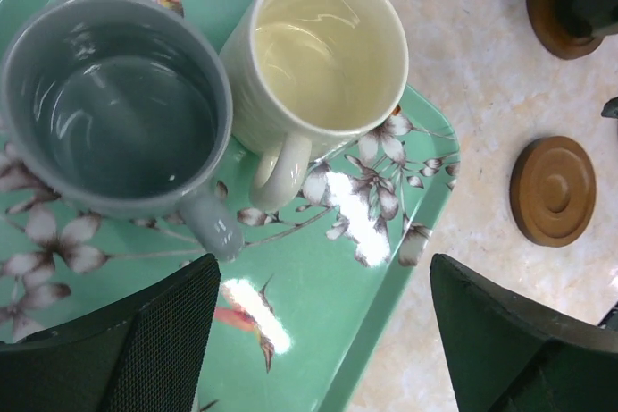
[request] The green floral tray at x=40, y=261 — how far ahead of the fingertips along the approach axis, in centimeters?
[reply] Around 4.1 centimeters.
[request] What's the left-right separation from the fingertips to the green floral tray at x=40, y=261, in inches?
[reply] Left by 6.5 inches.
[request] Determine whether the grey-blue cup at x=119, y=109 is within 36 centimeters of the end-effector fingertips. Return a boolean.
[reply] True
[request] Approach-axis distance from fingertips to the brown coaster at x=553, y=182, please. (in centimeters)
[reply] Around 18.7 centimeters.
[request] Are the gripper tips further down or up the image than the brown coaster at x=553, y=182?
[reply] Down.
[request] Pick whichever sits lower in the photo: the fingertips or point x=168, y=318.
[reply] Point x=168, y=318.
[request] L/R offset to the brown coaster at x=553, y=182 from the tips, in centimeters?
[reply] Right by 22.6 centimeters.
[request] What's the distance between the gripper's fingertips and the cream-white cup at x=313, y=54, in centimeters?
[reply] Around 18.4 centimeters.
